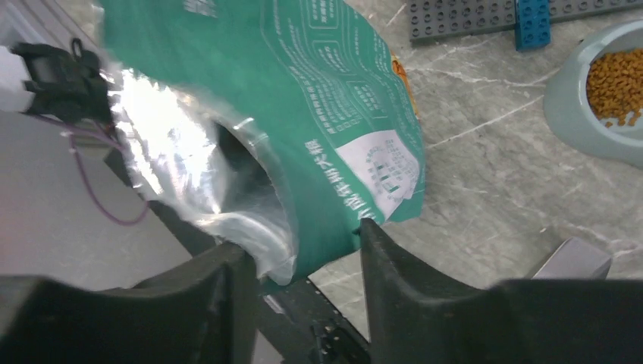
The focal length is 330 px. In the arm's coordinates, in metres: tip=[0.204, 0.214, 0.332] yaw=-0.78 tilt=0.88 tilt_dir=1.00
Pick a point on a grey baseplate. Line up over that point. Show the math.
Grey baseplate: pixel (443, 18)
Spot straight below the gripper: (378, 189)
Error right in the picture ≈ 0.083 m
Error up in the picture ≈ 0.221 m
Picture right, in the arm's axes = (cos(yaw), sin(yaw)) = (cos(-0.78), sin(-0.78)) = (0.711, -0.703)
Picture up, in the arm's axes = (-sin(yaw), cos(yaw)) = (0.703, 0.711)
Move = error right × picture right + error up × picture up = 0.083 × (0.711, -0.703) + 0.221 × (0.703, 0.711) = (0.214, 0.099) m
New position = tip + move = (0.204, 0.214) + (0.214, 0.099) = (0.418, 0.313) m
Length of the move = √(0.214² + 0.099²) = 0.236 m
Lined up to begin with (within 0.02 m)? 0.236 ≥ 0.02, so no
